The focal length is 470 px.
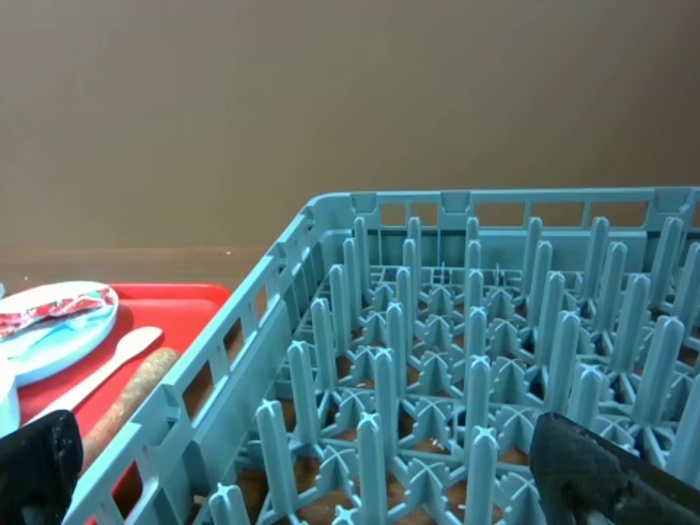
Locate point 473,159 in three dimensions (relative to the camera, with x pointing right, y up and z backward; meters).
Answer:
(0.144, 0.122, -0.573)

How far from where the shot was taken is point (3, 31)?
0.573 metres

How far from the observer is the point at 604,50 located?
0.510m

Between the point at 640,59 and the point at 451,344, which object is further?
the point at 640,59

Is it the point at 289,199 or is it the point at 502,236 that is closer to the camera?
the point at 502,236

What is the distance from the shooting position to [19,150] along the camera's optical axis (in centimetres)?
64.5

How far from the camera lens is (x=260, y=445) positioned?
31.3 centimetres

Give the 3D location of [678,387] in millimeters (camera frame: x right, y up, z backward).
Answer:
(217, -83, -333)

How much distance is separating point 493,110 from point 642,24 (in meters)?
0.155

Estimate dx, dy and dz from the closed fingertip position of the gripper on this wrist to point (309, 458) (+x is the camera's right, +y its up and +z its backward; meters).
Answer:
(-0.018, -0.097, -0.221)

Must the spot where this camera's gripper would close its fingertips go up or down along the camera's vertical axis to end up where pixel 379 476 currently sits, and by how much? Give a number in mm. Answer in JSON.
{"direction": "down", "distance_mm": 72}

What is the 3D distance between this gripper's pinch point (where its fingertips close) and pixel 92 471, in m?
0.155

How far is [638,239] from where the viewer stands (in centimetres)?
47.5

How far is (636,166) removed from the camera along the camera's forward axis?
556mm

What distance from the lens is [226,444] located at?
30.0 centimetres

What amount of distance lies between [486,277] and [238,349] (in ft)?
0.921

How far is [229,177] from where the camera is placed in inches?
24.51

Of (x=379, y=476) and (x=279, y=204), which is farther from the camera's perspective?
(x=279, y=204)

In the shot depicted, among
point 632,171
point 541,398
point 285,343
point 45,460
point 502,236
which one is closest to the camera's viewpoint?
point 45,460

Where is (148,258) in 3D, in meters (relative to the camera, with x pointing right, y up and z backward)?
(-0.288, 0.005, -0.650)

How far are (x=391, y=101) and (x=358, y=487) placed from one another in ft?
1.382

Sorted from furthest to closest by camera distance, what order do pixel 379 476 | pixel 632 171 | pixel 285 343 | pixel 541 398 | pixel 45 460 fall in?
pixel 632 171
pixel 285 343
pixel 541 398
pixel 379 476
pixel 45 460

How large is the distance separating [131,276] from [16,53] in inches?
13.16

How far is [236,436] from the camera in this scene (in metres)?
0.313

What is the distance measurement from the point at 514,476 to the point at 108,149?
2.035ft

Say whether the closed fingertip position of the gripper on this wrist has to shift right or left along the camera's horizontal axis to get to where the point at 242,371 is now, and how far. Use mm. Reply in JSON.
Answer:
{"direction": "left", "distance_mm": 66}

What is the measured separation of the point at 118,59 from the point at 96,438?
18.67 inches
